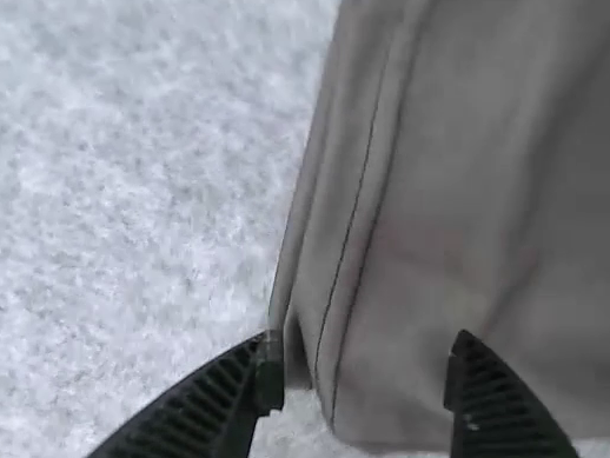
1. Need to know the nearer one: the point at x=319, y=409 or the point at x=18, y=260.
The point at x=18, y=260.
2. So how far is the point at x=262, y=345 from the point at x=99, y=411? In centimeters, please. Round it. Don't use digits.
Eleven centimetres.
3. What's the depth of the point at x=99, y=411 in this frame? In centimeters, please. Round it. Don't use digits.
Nineteen centimetres.
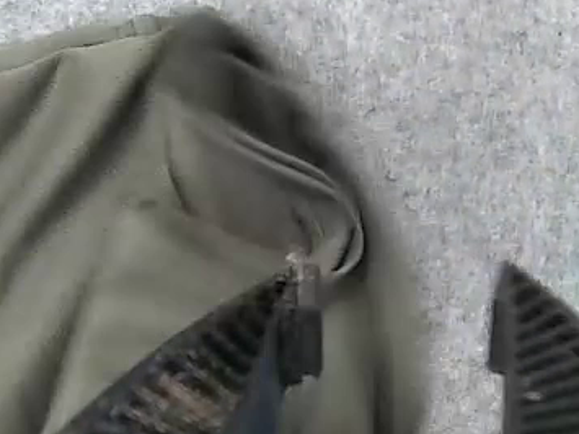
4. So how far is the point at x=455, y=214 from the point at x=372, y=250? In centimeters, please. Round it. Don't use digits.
Three centimetres.
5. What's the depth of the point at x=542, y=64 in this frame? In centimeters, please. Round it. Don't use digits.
Twenty-seven centimetres.
